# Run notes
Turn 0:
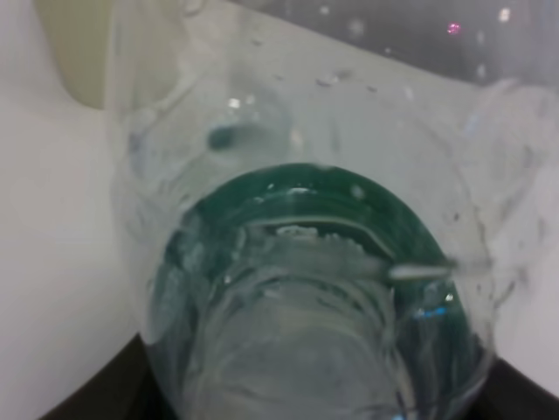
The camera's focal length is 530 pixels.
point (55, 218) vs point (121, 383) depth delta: 9.3 centimeters
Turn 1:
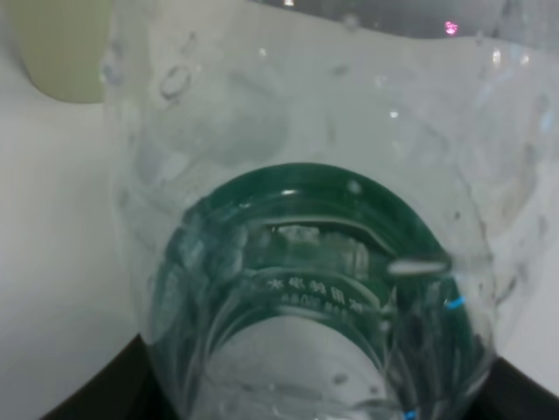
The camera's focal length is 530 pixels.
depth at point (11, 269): 17.9 centimeters
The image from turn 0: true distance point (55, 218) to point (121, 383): 11.1 centimeters
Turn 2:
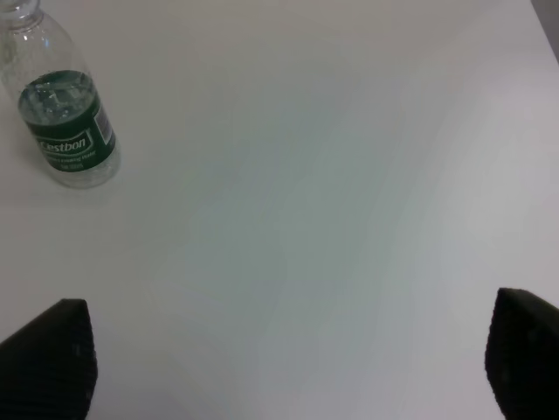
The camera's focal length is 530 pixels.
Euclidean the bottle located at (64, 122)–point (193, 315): 15.6 centimeters
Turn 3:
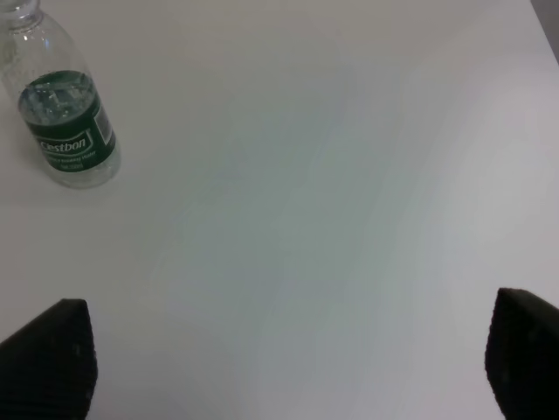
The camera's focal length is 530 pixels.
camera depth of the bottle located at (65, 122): 36.0 centimeters
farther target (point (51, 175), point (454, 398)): point (51, 175)
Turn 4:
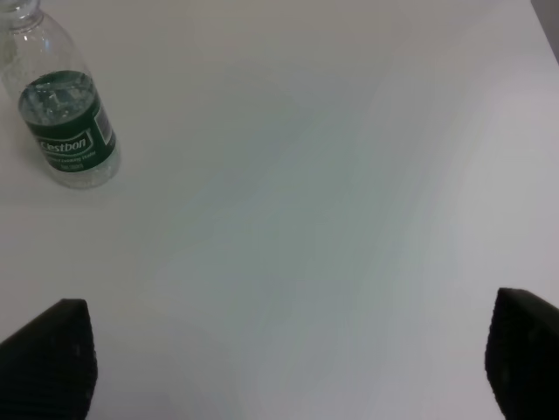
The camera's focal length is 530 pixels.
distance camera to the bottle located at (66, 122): 36.0 centimeters
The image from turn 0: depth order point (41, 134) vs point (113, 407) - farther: point (41, 134)
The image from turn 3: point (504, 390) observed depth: 11.5 centimeters
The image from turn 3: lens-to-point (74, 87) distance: 35.2 centimeters
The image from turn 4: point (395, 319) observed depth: 37.1 centimeters
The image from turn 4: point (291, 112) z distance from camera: 49.3 centimeters
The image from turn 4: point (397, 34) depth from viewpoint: 57.2 centimeters
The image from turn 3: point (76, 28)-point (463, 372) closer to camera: point (463, 372)
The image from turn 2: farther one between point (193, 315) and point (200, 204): point (200, 204)
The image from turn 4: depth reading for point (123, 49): 53.7 centimeters
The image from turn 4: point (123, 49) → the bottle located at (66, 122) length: 20.5 centimeters
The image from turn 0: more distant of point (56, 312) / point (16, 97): point (16, 97)
